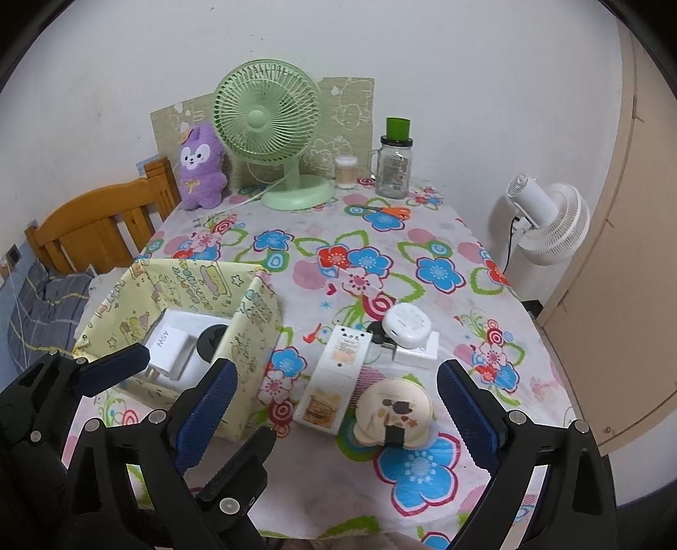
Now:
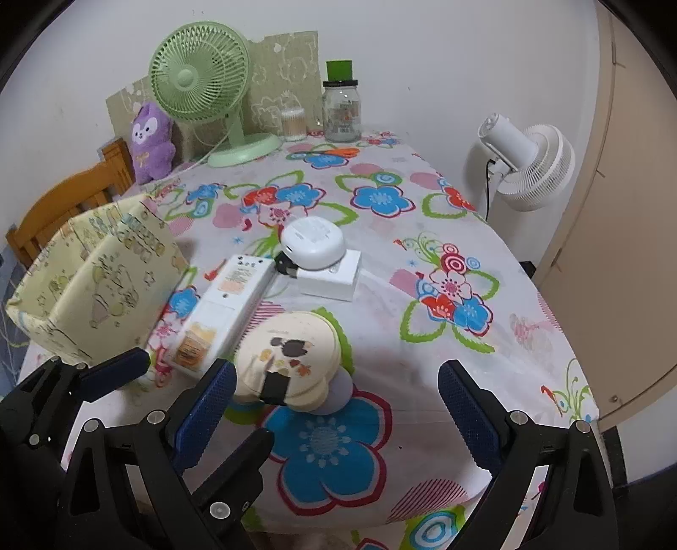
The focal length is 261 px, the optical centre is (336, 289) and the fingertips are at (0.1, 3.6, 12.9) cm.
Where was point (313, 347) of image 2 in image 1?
[415, 407]
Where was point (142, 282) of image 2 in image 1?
[259, 349]
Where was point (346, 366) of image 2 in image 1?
[431, 416]
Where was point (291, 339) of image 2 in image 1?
[398, 400]
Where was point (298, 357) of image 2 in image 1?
[407, 414]
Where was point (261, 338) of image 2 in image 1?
[374, 399]
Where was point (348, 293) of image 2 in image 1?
[429, 364]
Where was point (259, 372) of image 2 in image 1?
[379, 425]
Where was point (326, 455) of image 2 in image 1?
[422, 475]
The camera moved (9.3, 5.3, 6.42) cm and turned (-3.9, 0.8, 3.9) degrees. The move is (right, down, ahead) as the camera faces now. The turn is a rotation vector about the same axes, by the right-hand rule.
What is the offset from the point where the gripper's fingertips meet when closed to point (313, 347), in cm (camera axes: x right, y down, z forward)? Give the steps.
Same point in image 1: (415, 407)
Lens distortion: too large to triangulate
Depth ≈ 16.3 cm
Right of the camera = (x - centre x) · depth / focal length = (313 - 336) · 16.3 / 261 = -1.4 cm
Down from the camera = (y - centre y) · depth / focal length = (347 - 289) · 16.3 / 261 = 3.6 cm
From the fingertips = (right, down, depth) - fingertips = (-1.4, 3.6, 16.3) - (0.1, 3.6, 12.9) = (-1.5, 0.0, 3.4) cm
Between the fingers? no
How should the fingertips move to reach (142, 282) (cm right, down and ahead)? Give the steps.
Same point in image 1: (259, 349)
Lens distortion: too large to triangulate
Depth ≈ 18.1 cm
Right of the camera ≈ -16.9 cm
Down from the camera ≈ -0.6 cm
From the fingertips = (right, down, depth) - fingertips = (-16.9, -0.6, 18.1) - (0.1, 3.6, 12.9) = (-17.0, -4.2, 5.2) cm
Between the fingers? no
